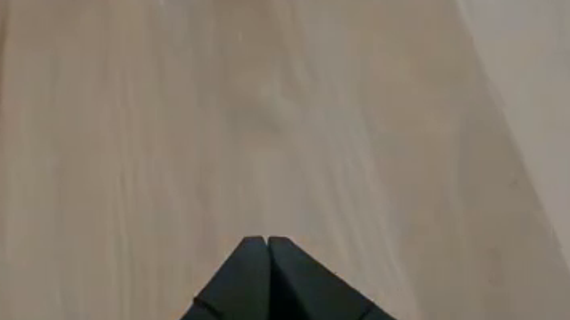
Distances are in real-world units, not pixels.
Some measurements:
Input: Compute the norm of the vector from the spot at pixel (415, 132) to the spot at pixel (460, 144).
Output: 1.5 centimetres.
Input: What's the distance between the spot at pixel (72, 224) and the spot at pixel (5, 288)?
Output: 3.0 centimetres.
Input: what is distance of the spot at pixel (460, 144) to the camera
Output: 18.4 centimetres.
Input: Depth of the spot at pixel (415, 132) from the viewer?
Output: 18.7 centimetres.
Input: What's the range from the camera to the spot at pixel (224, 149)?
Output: 18.5 centimetres.
